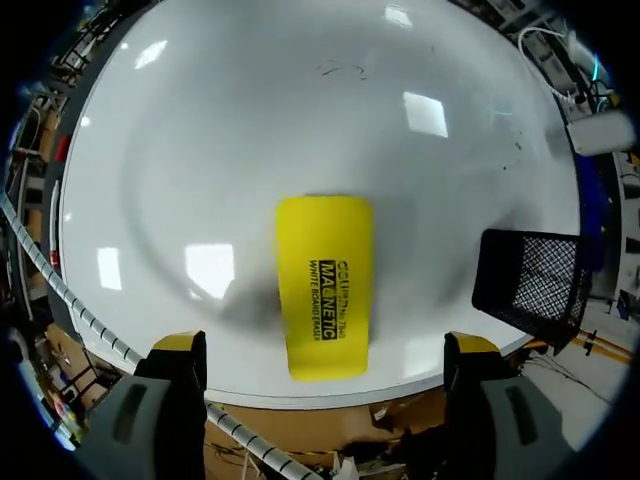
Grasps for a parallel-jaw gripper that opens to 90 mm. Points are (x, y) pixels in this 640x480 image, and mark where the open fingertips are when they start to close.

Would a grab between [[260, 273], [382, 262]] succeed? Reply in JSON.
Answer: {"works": true}

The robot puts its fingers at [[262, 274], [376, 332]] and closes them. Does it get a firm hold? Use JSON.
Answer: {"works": true}

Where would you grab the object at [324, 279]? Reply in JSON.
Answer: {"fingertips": [[264, 294], [377, 288]]}

